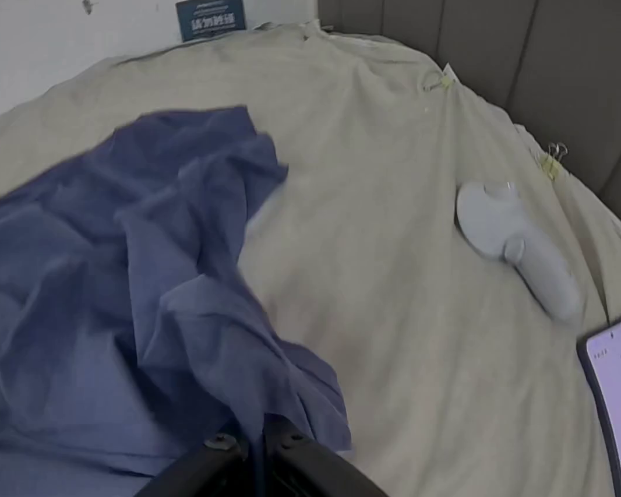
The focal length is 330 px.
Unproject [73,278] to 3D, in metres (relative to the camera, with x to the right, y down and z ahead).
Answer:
(-0.165, 0.019, 0.191)

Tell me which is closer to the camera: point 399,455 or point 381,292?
point 399,455

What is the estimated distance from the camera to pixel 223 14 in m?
0.738

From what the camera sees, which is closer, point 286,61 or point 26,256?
point 26,256

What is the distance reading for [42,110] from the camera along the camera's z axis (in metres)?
0.481

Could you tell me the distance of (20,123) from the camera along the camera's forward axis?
0.452m

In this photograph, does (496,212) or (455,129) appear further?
(455,129)

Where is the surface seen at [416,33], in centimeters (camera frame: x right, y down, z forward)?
(18.0, -34.6, 45.4)

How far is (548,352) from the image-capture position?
7.68 inches

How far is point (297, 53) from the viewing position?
51.3cm

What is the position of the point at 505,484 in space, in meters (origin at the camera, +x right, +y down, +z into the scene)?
(0.122, 0.133, 0.142)

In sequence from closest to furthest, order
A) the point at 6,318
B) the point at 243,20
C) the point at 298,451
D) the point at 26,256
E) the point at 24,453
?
the point at 298,451
the point at 24,453
the point at 6,318
the point at 26,256
the point at 243,20

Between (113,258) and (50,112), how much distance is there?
1.642 ft

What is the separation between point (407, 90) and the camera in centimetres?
40.7

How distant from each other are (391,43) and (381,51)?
0.031 m

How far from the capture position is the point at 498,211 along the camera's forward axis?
0.234 meters

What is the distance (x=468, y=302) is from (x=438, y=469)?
113 mm

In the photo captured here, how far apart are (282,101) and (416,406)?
0.357 m

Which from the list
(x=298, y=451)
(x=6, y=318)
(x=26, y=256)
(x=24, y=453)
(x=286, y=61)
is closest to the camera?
(x=298, y=451)

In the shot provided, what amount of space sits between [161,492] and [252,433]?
41 millimetres

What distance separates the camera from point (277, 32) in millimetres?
668

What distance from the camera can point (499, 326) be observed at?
8.16 inches

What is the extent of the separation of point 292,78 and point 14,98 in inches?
31.71
